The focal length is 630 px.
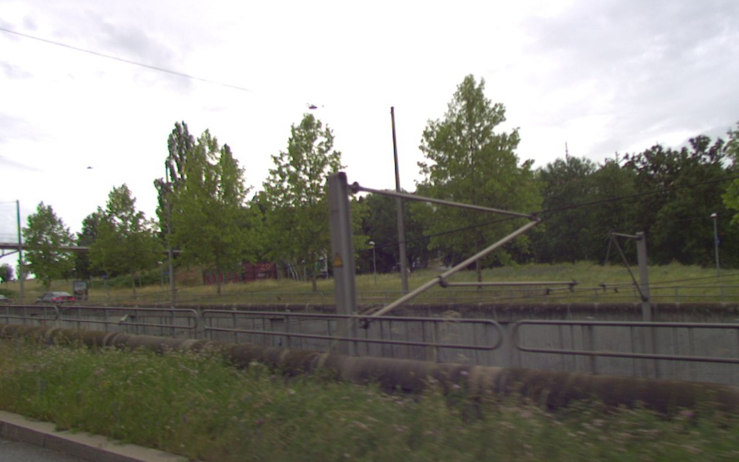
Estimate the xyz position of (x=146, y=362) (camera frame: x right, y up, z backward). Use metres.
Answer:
(-3.15, -1.81, -8.95)

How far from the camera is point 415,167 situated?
39.1m

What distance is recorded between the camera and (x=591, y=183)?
62759 mm

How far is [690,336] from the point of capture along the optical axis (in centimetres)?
1610

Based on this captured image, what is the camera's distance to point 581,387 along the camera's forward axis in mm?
17762

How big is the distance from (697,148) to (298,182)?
106ft

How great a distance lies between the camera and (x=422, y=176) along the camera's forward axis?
128 feet

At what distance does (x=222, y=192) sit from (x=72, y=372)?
47.9 m

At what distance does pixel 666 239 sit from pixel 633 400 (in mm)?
37318

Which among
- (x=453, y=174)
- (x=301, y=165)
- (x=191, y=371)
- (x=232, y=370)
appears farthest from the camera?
(x=301, y=165)

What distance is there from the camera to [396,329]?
21933mm

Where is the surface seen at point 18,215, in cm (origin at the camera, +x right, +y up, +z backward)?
(-4012, 151, -7478)

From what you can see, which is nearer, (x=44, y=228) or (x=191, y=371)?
(x=191, y=371)

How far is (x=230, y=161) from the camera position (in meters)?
57.0

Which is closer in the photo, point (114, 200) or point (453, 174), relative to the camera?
point (453, 174)

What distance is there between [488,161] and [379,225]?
146 ft

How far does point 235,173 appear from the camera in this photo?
56834mm

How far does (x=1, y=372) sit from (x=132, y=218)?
57250 millimetres

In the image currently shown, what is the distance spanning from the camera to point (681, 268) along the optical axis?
146ft

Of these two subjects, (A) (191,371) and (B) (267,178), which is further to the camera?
(B) (267,178)

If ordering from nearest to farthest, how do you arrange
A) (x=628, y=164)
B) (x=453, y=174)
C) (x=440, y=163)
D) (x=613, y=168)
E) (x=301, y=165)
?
(x=453, y=174) < (x=440, y=163) < (x=301, y=165) < (x=628, y=164) < (x=613, y=168)

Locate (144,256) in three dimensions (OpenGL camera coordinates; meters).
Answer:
(-21.67, -2.44, -62.21)

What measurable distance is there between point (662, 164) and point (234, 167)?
37.8 meters
